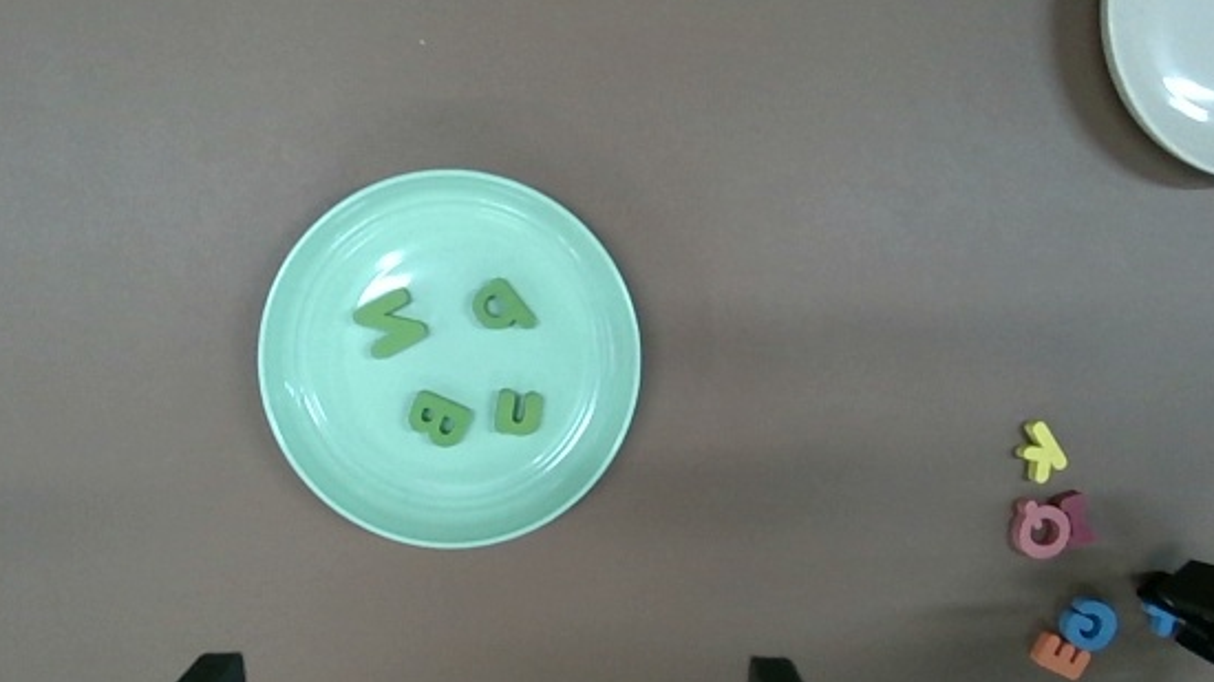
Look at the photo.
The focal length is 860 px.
The green plate has a width of eight inches.
